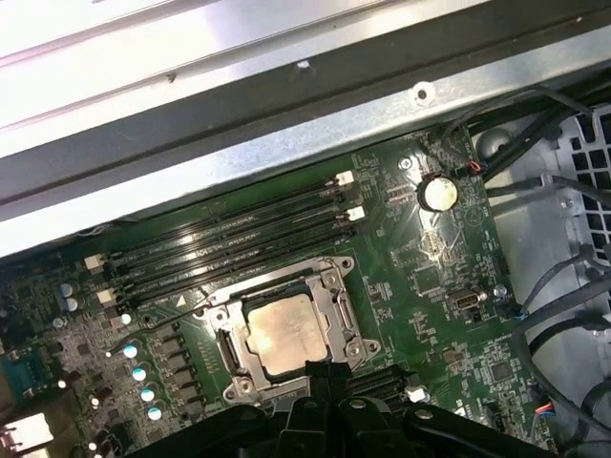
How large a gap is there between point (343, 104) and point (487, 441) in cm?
9.0

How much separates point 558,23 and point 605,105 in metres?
0.174

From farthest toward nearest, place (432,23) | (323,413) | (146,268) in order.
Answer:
(146,268), (323,413), (432,23)

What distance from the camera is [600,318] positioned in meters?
0.254

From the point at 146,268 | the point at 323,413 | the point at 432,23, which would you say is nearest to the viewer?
the point at 432,23

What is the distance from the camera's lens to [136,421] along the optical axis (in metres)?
0.238

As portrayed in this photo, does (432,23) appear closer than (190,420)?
Yes

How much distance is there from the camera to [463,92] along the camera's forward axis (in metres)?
0.080

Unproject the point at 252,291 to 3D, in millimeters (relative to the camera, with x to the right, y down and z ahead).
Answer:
(-32, 35, 230)

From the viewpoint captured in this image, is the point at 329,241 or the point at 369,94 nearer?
the point at 369,94

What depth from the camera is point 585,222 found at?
0.248 m

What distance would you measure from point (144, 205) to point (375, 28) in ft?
0.752

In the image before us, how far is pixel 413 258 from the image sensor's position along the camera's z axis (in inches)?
9.33

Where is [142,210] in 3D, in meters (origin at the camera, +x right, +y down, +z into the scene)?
(-0.035, -0.005, 0.081)

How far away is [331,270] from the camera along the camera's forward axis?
0.753 feet

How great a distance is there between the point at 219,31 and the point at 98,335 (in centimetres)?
20.8

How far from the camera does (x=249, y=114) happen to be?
78 mm

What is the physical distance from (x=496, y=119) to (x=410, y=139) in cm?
6.6

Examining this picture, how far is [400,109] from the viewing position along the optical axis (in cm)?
8.0

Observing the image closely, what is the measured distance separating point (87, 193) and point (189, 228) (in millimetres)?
152

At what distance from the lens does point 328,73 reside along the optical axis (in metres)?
0.077

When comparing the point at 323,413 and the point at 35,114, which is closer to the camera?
the point at 323,413

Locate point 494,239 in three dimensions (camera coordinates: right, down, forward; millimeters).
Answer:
(120, 4, 239)
